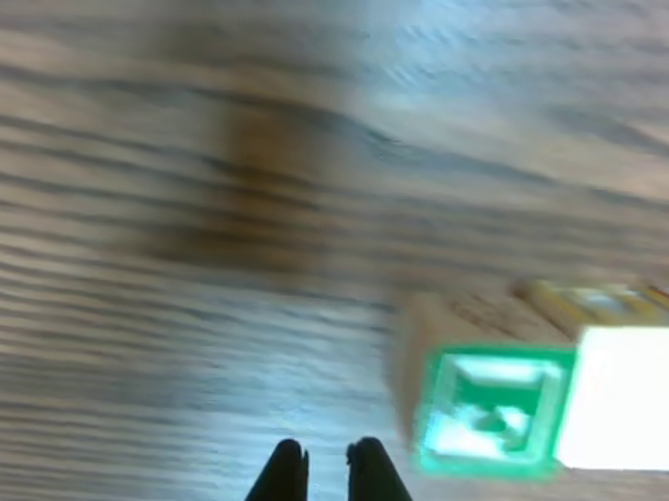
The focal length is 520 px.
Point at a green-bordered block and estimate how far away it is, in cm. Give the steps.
Pixel: (497, 386)
Endpoints: (421, 405), (563, 414)
Size in the image = sqrt((563 - 421)^2 + (414 - 405)^2) = 142 px
Real size ≈ 2.6 cm
Distance from the camera = focal length * real size / size in the image = 520 * 2.6 / 142 = 9.5 cm
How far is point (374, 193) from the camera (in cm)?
11.5
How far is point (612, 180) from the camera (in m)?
0.12
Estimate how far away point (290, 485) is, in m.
0.07
